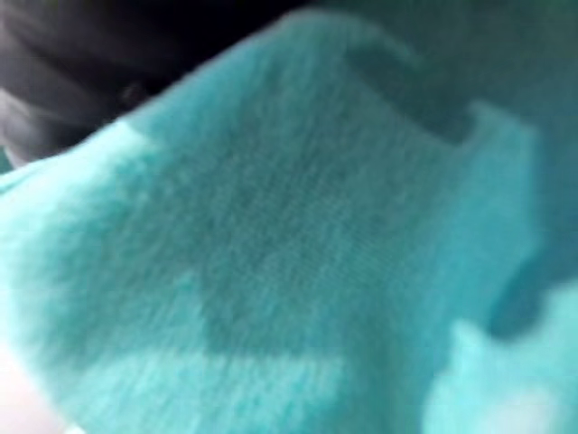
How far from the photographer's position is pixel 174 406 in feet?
0.134

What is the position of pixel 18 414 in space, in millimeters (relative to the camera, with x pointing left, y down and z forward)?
(62, 44, 61)

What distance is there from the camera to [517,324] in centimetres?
5.3

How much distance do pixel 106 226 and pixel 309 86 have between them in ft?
0.124

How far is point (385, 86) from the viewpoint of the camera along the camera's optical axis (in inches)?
1.87

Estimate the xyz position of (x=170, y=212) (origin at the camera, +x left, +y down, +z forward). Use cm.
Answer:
(1.7, -0.2, 4.2)

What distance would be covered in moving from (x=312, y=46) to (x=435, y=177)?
32 mm

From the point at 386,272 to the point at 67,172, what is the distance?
5.5cm

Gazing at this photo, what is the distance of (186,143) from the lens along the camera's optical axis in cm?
4.1

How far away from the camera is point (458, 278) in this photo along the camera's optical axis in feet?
0.175

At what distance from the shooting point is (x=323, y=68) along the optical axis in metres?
0.044

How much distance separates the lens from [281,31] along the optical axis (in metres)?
0.041

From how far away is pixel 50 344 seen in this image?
0.039 metres

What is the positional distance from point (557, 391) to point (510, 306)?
16mm

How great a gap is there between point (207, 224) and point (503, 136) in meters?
0.057

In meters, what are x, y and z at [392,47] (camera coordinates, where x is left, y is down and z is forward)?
(-0.019, -0.030, 0.046)

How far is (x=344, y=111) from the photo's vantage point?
4.6cm
